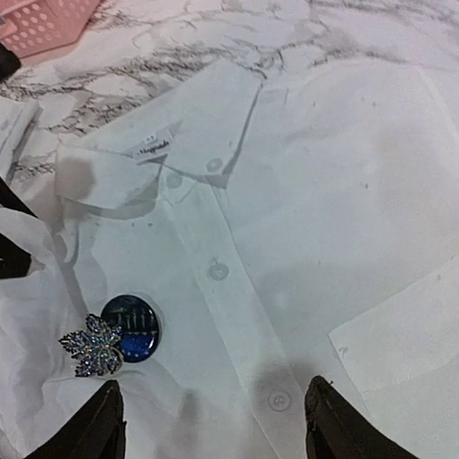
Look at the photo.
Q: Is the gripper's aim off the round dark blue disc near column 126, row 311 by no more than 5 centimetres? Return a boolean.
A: False
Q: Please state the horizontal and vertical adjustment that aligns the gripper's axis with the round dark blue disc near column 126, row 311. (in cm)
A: 5.3 left and 4.2 down
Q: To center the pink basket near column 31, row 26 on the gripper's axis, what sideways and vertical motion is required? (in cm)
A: 20.3 left and 17.7 up
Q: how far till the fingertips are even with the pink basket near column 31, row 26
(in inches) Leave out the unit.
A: 11.5
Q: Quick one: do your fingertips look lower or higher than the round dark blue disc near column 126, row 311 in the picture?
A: Lower
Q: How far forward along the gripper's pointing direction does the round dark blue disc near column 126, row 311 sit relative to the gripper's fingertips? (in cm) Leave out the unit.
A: 9.4
